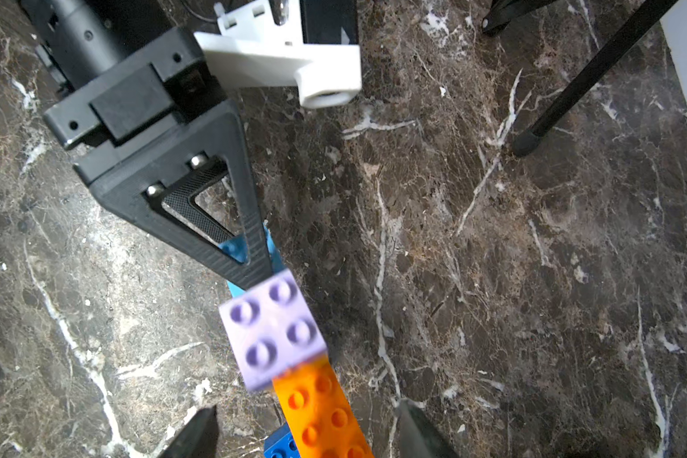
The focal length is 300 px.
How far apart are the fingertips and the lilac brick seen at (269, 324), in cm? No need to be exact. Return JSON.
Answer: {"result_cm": 5}
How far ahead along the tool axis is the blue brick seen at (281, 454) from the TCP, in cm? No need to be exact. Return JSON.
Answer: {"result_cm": 8}
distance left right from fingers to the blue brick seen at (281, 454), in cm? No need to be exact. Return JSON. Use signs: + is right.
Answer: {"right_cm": -2}
